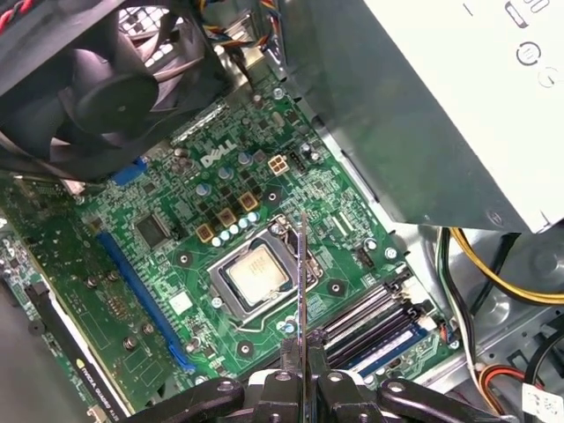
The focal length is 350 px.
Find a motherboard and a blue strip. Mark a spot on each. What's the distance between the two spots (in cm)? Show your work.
Motherboard: pixel (167, 260), depth ≈ 24.4 cm
Blue strip: pixel (107, 240), depth ≈ 24.0 cm
Gap across the image ≈ 4.4 cm
Depth gap = 24.4 - 24.0 = 0.4 cm
Straight-line distance = √(gap across the image² + depth gap²) = √(4.4² + 0.4²) = 4.4 cm
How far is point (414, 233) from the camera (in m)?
0.243
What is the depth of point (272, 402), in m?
0.091
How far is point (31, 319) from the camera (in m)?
0.250
